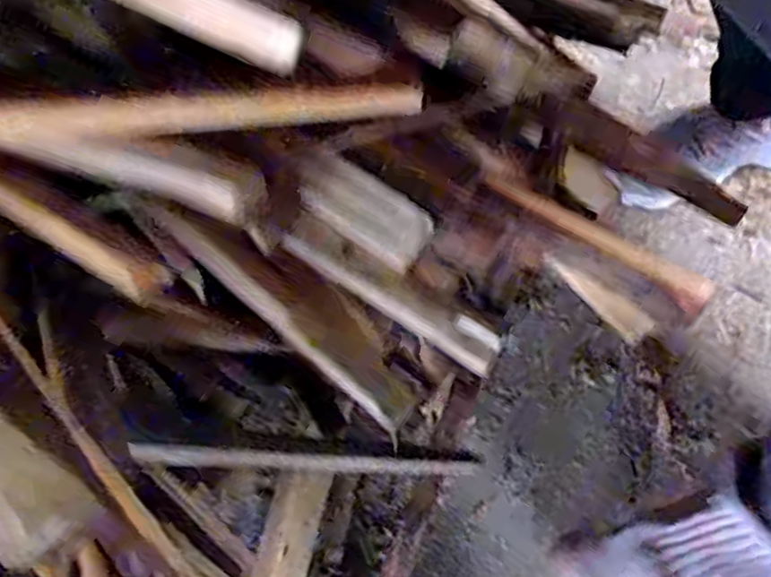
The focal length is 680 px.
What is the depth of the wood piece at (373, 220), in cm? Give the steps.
Edge pixels: (298, 165), (423, 249)
Real size ≈ 6.1 cm
Apparent size = √((423 - 298)² + (249 - 165)²) = 151 px
Depth = focal length × real size / apparent size = 680 × 6.1 / 151 = 27.5 cm
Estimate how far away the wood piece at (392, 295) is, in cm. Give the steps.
Edge pixels: (292, 227), (496, 359)
Real size ≈ 9.9 cm
Apparent size = √((496 - 292)² + (359 - 227)²) = 243 px
Depth = focal length × real size / apparent size = 680 × 9.9 / 243 = 27.7 cm
